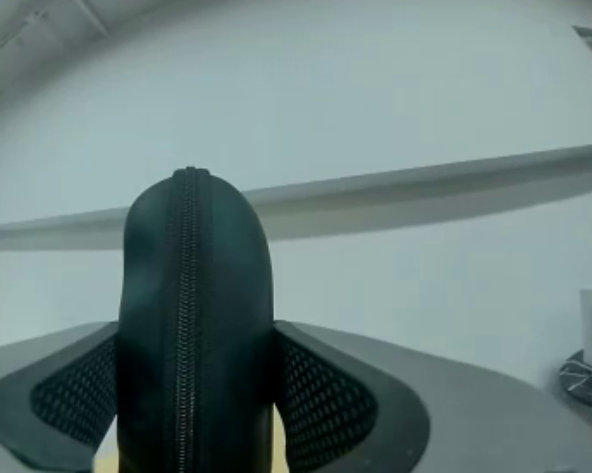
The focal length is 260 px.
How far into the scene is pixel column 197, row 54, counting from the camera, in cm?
110
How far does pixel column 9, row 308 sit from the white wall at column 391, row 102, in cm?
241
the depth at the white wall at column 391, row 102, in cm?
96
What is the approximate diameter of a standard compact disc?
A standard compact disc is approximately 12 centimetres in diameter.
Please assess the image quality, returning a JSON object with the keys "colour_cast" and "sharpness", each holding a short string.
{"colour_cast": "cool, greenish-blue", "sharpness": "somewhat soft"}
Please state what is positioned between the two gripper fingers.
A dark case with a zip is between the two gripper fingers.
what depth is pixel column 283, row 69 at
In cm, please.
103
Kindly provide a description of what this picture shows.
The picture shows a robotic or hand-held gripper holding a dark, rounded zippered case upright in front of a pale wall with a long horizontal ledge or band.
